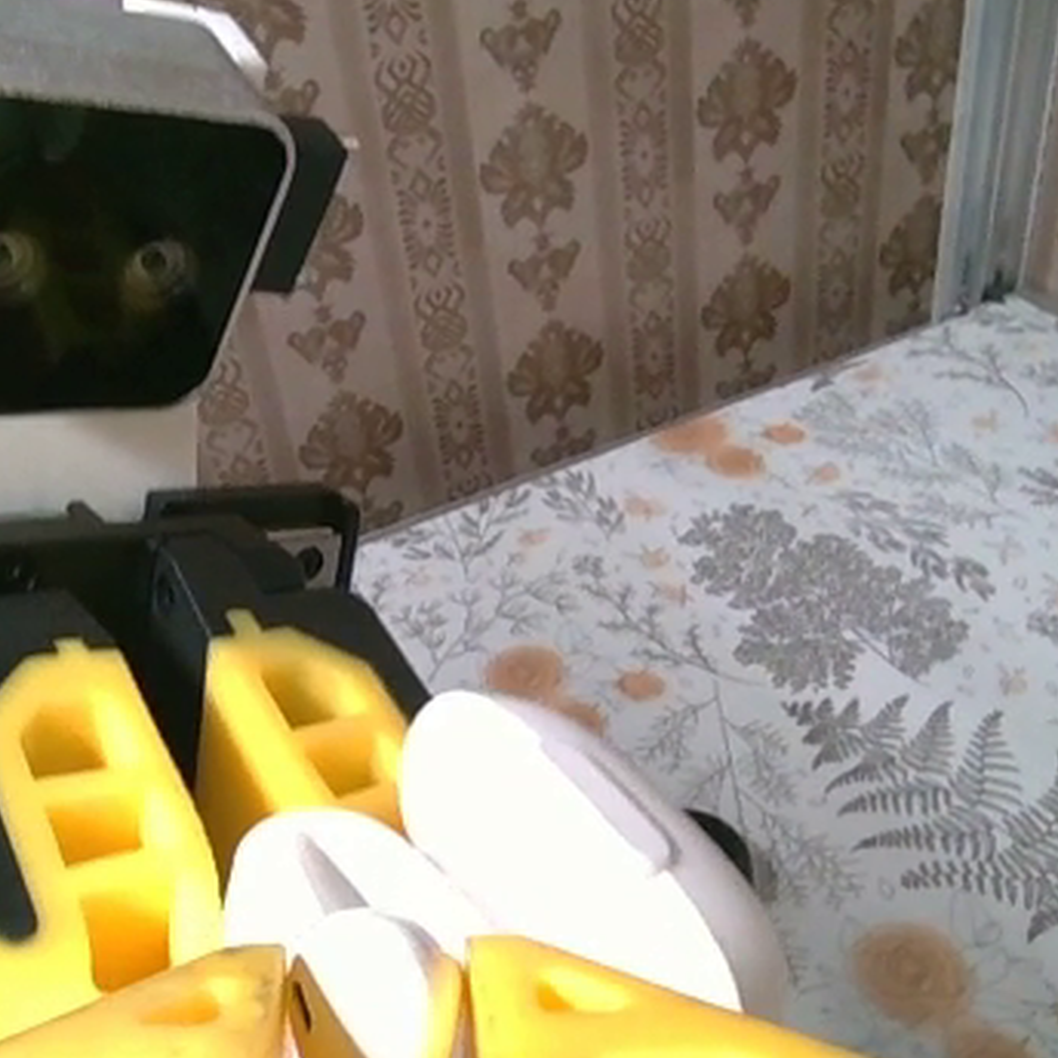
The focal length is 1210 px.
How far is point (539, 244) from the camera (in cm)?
72.4
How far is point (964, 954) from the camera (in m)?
0.434
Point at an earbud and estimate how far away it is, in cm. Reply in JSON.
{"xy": [379, 1019], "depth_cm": 8.6}
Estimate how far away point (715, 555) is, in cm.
63.2
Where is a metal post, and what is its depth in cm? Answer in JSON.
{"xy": [1031, 53], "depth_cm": 74.0}
